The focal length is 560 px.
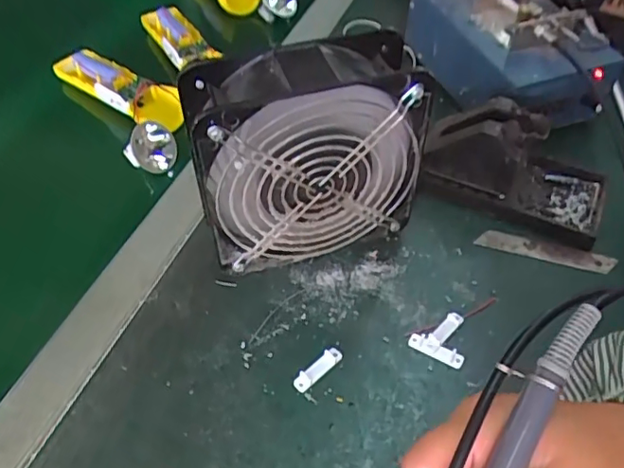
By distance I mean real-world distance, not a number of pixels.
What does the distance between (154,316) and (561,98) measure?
383 millimetres

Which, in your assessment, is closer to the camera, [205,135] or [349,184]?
[205,135]

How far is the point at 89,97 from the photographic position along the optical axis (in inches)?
22.43

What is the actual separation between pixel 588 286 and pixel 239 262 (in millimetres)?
258

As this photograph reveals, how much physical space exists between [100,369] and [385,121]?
242mm

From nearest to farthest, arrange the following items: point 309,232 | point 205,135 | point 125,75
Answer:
point 205,135 → point 309,232 → point 125,75

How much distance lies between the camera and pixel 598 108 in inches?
19.50

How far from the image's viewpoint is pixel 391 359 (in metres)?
0.373

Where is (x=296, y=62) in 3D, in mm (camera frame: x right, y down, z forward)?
(-9, -102, 334)

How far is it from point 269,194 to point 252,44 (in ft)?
1.453

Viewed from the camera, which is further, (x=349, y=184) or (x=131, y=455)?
(x=349, y=184)

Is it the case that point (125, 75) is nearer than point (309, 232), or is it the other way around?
point (309, 232)

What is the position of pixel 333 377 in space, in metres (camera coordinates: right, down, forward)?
(0.014, 0.093, 0.363)

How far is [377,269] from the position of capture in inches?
16.63

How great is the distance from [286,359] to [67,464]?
0.468 feet

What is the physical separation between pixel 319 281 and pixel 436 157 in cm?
14.6

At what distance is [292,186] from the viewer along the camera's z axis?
359 millimetres

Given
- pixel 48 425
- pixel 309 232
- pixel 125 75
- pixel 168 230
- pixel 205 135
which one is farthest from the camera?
pixel 125 75

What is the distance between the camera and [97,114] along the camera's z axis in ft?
1.894

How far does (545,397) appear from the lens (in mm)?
218

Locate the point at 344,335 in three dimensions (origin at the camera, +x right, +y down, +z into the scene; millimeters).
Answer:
(22, 69, 383)

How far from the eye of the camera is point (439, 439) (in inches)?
9.00

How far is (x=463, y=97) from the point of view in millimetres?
547
